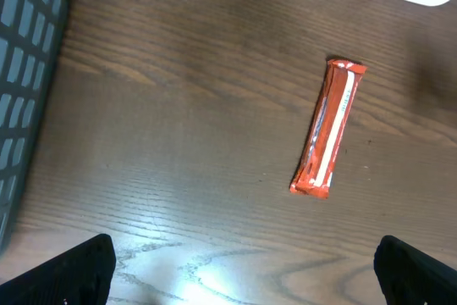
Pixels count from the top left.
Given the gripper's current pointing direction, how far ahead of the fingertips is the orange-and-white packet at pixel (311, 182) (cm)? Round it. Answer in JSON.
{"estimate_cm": 23}
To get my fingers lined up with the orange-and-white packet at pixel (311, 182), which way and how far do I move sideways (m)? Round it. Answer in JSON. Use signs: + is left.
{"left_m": -0.09}
